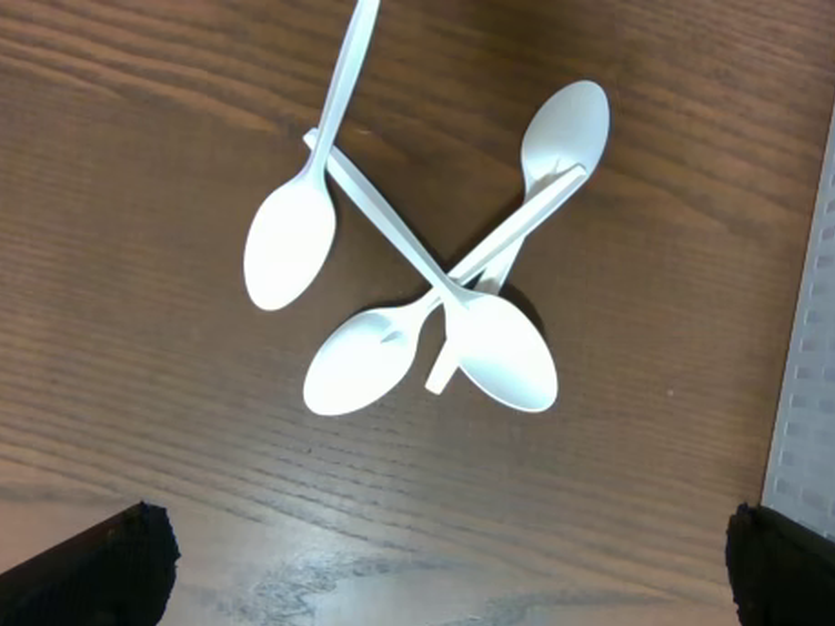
To reach the white plastic spoon at (361, 364), the hand has to go left.
The gripper's remaining advance to be level with the white plastic spoon at (361, 364) is 166 mm.
